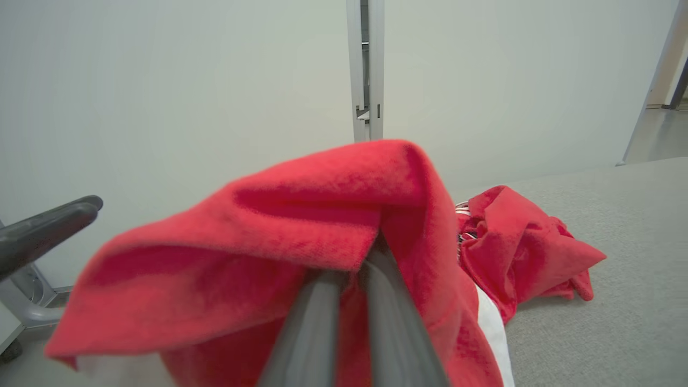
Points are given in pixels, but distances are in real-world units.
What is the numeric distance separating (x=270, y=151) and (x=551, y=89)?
85.6 cm

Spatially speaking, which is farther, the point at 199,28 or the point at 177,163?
the point at 177,163

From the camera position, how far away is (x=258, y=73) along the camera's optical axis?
24.52 inches

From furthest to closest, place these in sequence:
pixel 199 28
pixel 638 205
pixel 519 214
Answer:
pixel 199 28
pixel 638 205
pixel 519 214

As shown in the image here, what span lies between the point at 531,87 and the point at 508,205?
69.2 cm

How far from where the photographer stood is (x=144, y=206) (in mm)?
700

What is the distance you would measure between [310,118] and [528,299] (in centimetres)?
58.7

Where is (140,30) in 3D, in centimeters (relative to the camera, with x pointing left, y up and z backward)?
(42.9, 34.4, -54.0)

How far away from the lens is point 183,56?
0.577 m

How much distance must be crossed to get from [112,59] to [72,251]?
547 millimetres

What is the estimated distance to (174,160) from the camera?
0.667m

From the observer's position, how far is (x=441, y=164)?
2.703 feet

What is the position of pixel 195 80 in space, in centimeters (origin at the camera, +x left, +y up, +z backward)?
(34.1, 25.9, -60.1)

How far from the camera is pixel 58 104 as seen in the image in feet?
1.851

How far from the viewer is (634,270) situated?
0.995 ft

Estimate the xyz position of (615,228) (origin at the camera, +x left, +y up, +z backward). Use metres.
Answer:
(-0.411, -0.054, -0.383)

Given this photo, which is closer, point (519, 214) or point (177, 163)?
point (519, 214)

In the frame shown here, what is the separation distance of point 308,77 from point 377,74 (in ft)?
0.587

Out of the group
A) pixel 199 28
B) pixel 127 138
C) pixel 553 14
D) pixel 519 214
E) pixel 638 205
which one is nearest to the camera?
pixel 519 214

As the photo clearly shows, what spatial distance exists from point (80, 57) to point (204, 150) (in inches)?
12.14

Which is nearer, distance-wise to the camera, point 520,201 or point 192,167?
point 520,201

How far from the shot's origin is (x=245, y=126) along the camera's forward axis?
66.7 centimetres

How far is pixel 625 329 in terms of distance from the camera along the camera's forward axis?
240 millimetres
